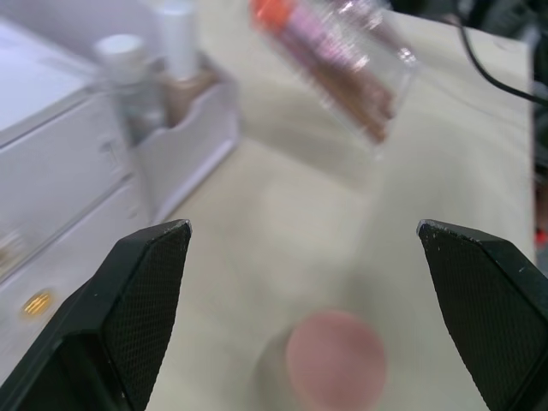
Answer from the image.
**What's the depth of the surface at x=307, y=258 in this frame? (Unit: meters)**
0.240 metres

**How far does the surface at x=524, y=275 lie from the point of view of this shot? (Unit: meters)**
0.064 metres

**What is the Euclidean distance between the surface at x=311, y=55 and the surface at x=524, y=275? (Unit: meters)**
0.147 metres

